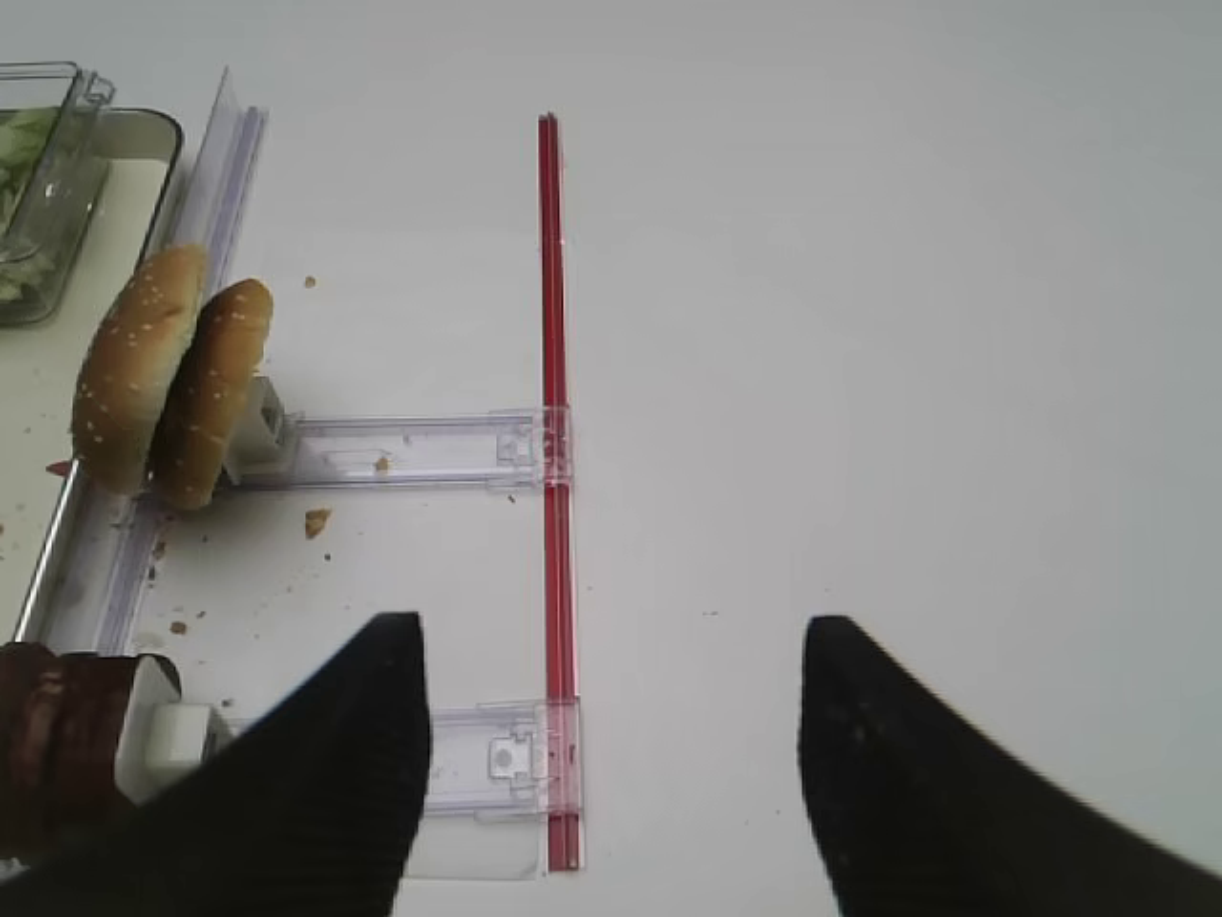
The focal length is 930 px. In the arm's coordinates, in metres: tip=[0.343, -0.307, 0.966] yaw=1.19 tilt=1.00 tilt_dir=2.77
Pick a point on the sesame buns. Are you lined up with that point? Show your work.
Sesame buns: at (167, 371)
Where the gripper would land if lowered vertically: (619, 883)
Offset right in the picture ≈ -0.127 m
Offset up in the picture ≈ 0.118 m
Picture right, in the arm's axes = (cos(yaw), sin(yaw)) = (cos(1.19), sin(1.19)) = (0.372, 0.928)
Picture up, in the arm's axes = (-sin(yaw), cos(yaw)) = (-0.928, 0.372)
Move = offset right · picture right + offset up · picture up = -0.127 · (0.372, 0.928) + 0.118 · (-0.928, 0.372) = (-0.157, -0.074) m
New position = tip + move = (0.343, -0.307) + (-0.157, -0.074) = (0.186, -0.381) m
Length of the move = √((-0.157)² + (-0.074)²) = 0.174 m
Lined up (within 0.02 m)? 0.174 ≥ 0.02, so no
